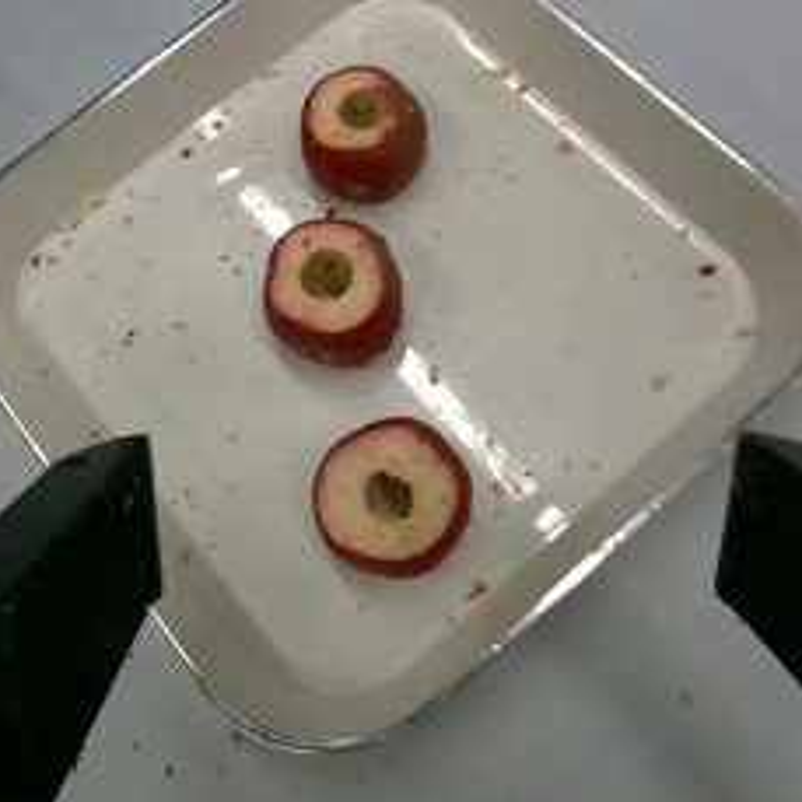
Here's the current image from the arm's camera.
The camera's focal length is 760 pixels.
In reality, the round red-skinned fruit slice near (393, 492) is 3 centimetres wide.
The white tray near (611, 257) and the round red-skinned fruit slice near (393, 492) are 7 centimetres apart.
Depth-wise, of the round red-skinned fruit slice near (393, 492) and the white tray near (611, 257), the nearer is the round red-skinned fruit slice.
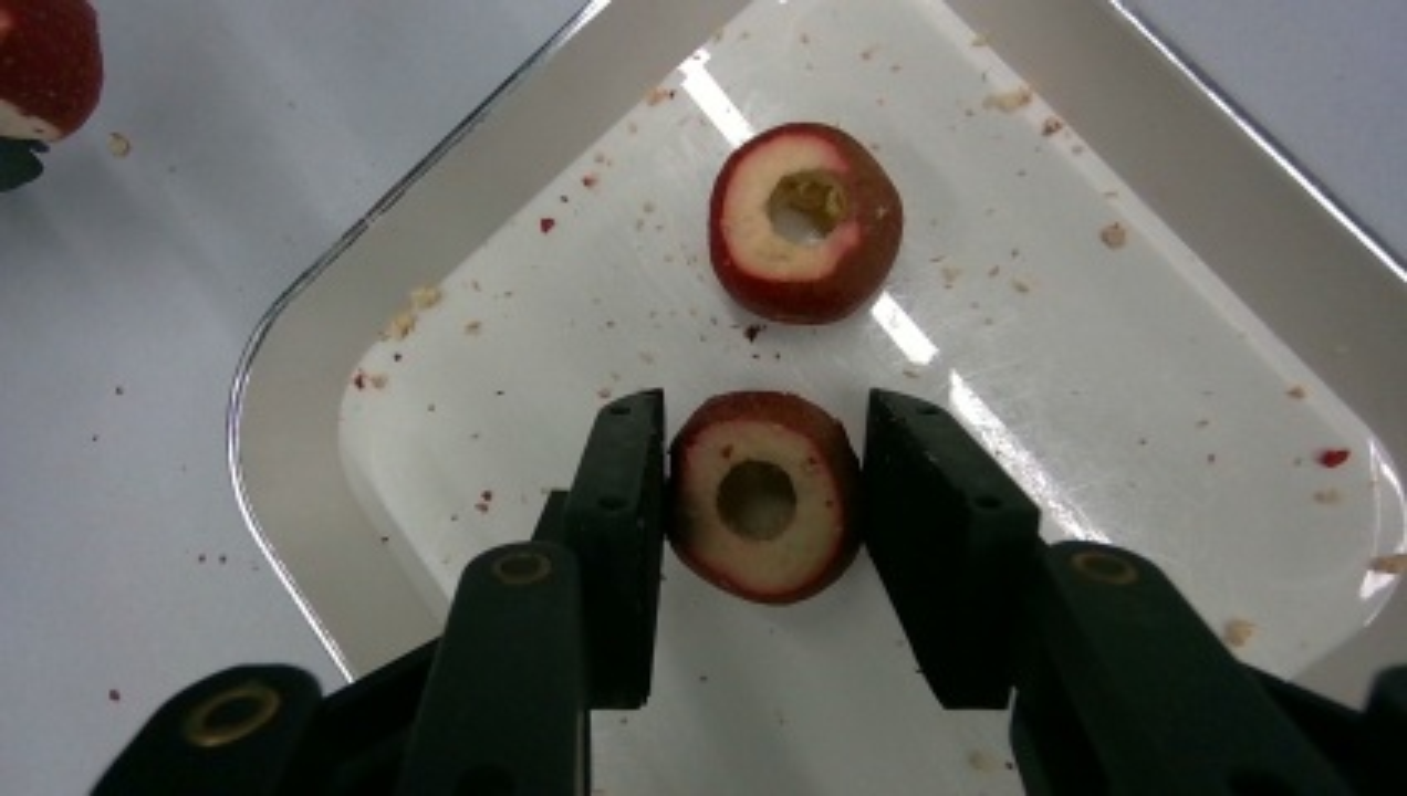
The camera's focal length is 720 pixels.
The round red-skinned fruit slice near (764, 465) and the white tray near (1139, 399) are 6 centimetres apart.
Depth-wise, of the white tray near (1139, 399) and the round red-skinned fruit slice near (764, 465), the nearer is the round red-skinned fruit slice.
